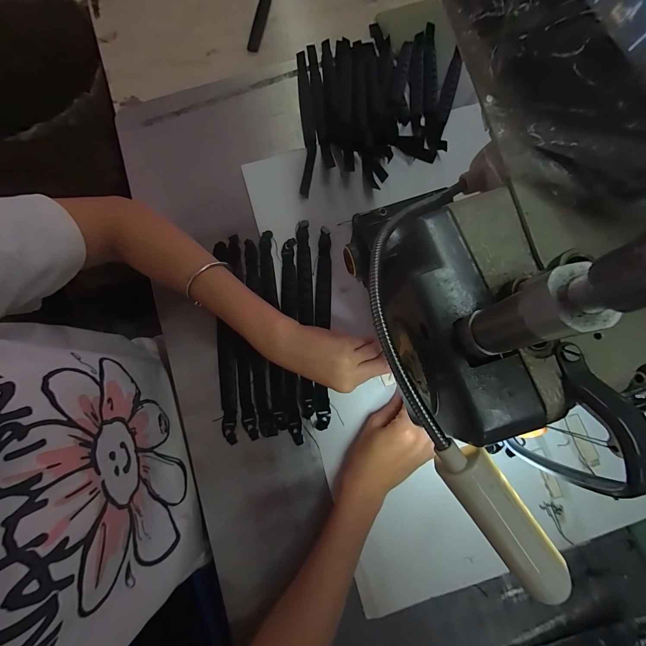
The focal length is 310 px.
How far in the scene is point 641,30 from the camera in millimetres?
117

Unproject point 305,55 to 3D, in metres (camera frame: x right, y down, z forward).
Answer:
(-0.026, -0.392, 0.461)

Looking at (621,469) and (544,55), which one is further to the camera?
(621,469)

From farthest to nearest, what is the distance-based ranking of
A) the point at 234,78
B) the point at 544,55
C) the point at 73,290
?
1. the point at 73,290
2. the point at 234,78
3. the point at 544,55

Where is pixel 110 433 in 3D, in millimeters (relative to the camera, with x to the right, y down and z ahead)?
(-179, 94, 265)

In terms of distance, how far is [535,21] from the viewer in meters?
0.135

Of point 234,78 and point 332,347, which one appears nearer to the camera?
point 332,347

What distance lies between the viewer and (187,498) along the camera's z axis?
0.339m

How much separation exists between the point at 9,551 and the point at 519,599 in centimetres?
41.5

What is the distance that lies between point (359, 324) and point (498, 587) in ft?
0.983

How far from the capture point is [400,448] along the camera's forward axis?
0.292 meters

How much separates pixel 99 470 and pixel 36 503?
38 millimetres

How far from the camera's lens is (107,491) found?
237mm

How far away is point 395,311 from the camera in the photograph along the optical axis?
156mm

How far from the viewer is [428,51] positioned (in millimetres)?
457

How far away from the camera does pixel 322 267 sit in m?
0.380

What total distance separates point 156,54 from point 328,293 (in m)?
0.443

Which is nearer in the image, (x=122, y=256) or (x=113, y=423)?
(x=113, y=423)

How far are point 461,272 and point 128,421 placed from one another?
0.316 m

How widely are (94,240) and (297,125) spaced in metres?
0.301

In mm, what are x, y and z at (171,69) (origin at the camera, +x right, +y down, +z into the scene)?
(-221, -370, 458)

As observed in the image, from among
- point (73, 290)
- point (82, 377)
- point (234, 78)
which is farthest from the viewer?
point (73, 290)

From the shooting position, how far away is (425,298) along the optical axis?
142 millimetres
